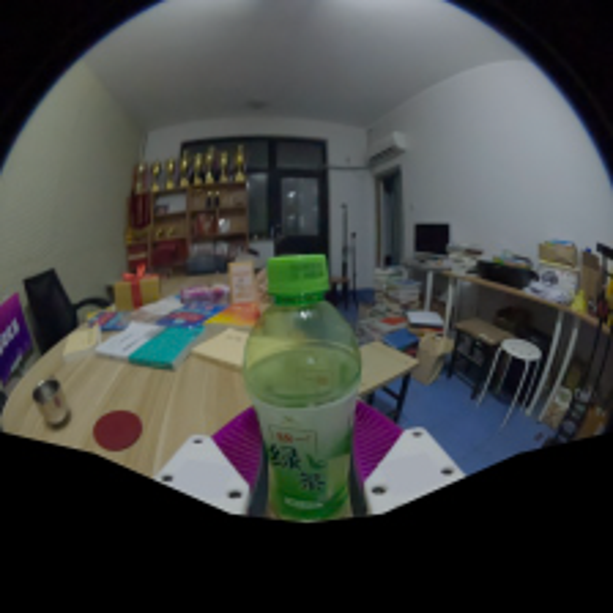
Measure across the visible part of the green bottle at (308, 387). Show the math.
Real size ≈ 4.6 cm
Endpoints: (247, 387), (357, 387)
Apparent size = 357 − 247 = 110 px
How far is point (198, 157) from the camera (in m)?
2.605
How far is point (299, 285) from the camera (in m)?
0.094
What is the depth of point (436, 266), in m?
1.974
